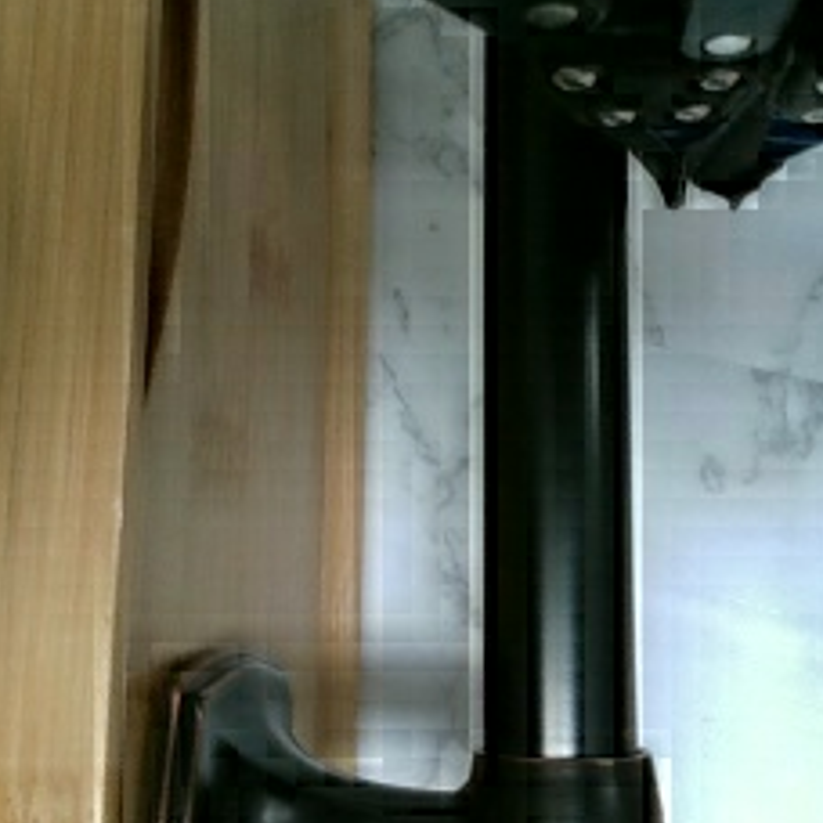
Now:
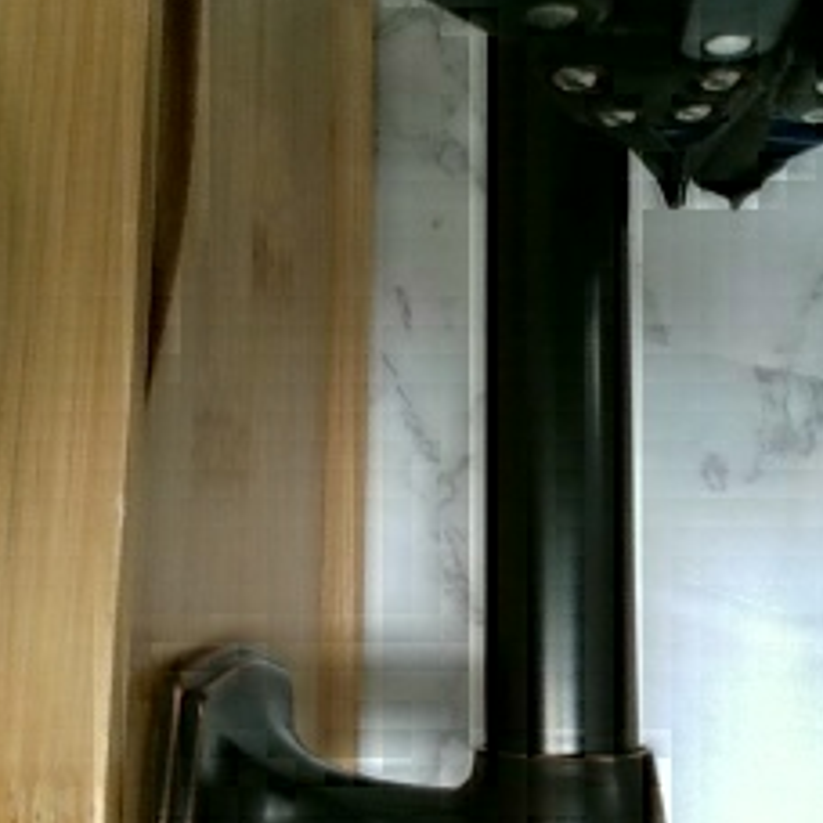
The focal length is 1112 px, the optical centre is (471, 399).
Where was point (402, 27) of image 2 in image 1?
[400, 29]
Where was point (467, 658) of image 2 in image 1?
[466, 659]
